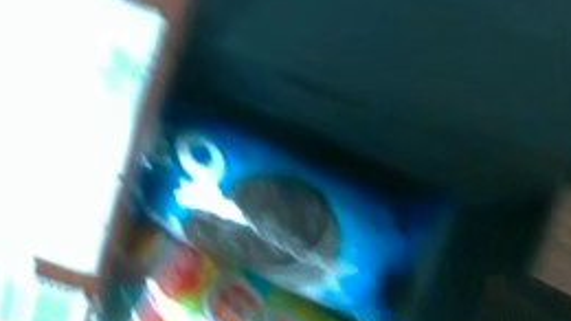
Query: How far off is point (53, 49) from whoever took this picture? Reply in plain English.
Result: About 0.166m.
Query: what is distance of point (429, 93) to the camera
Reply in plain English.
Result: Point (429, 93) sits about 0.205m away.
Query: What's the depth to point (299, 144)? Reply in plain English.
Result: Somewhere near 0.235m.
Query: Need depth of point (3, 256) from the camera. Reply in plain English.
Result: I'd say 0.195m.
Query: What depth would a depth sensor at the camera report for point (104, 56)? Reply in plain English.
Result: Depth: 0.167m.
